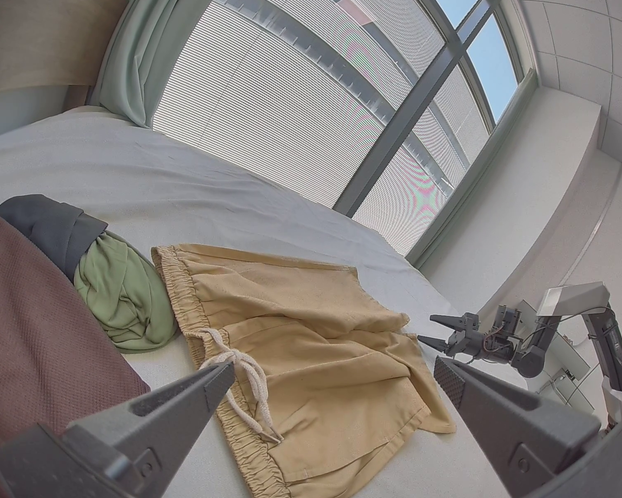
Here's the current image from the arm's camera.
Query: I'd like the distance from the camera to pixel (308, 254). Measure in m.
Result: Pixel (308, 254) appears at a camera distance of 0.570 m.
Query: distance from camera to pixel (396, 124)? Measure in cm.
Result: Relative to the camera, pixel (396, 124) sits at a depth of 130.2 cm.
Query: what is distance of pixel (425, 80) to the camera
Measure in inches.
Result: From the lens, pixel (425, 80) is about 45.7 in away.
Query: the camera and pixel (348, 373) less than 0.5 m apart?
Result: Yes.
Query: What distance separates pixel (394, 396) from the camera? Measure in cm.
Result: Along the camera's viewing axis, pixel (394, 396) is 25.7 cm out.
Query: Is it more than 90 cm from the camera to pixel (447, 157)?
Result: Yes.
